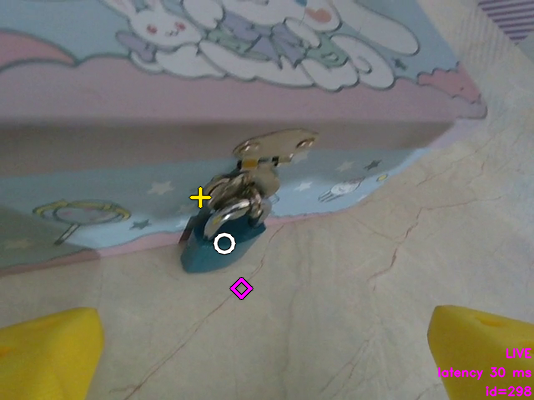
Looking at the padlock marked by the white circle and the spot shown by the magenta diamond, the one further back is the spot shown by the magenta diamond.
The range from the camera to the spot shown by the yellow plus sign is 3.6in.
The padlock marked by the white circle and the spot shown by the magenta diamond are 1.1in apart.
